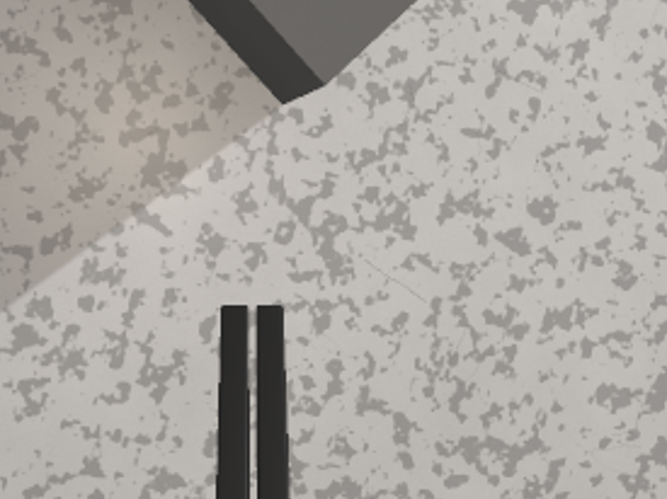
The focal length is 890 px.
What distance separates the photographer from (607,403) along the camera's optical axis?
28.1 centimetres

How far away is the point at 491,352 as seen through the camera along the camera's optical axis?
10.66 inches

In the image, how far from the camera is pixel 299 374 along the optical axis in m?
0.258

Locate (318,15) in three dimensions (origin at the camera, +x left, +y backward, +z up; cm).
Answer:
(0.3, -19.6, 5.2)

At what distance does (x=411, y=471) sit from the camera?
10.54 inches

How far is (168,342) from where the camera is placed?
248 mm

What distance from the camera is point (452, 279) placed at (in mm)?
266

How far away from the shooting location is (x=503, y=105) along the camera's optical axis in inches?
10.45

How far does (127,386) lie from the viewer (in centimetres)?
24.7

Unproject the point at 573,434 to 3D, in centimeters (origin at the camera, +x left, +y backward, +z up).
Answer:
(-7.1, -27.9, -5.5)

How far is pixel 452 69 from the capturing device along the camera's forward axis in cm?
26.1
